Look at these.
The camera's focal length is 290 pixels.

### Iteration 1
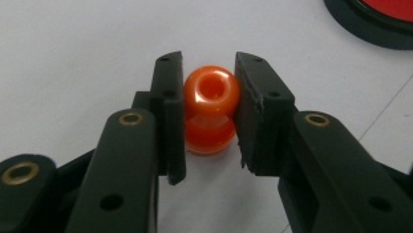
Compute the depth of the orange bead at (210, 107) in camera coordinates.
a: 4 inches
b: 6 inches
a
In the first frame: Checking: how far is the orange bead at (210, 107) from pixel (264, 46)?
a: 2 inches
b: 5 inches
a

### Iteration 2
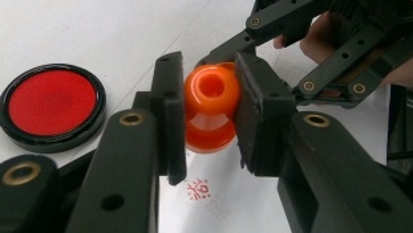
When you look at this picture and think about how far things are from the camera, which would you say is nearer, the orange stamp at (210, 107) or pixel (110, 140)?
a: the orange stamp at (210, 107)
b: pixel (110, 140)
b
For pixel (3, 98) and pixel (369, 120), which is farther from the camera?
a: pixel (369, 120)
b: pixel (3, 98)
a

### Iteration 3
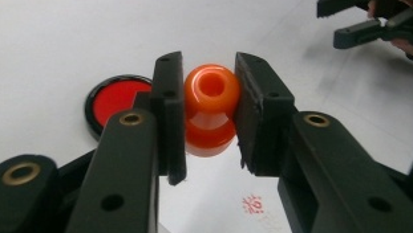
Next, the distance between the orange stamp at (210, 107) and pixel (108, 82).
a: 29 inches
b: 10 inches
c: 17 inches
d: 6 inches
d
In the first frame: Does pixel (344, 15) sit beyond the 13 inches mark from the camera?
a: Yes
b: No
b
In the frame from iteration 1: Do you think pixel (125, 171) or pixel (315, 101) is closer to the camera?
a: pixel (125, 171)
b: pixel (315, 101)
a
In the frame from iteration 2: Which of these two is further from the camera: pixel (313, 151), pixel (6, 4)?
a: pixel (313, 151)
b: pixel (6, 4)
b
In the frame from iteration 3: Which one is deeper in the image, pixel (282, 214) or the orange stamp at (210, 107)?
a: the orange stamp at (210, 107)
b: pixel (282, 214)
b
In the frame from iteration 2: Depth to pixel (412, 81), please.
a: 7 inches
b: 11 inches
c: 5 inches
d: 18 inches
a
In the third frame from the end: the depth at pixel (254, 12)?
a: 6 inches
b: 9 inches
a
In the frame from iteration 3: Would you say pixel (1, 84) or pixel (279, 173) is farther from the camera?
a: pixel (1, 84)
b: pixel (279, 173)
a
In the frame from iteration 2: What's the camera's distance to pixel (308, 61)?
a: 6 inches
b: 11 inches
b
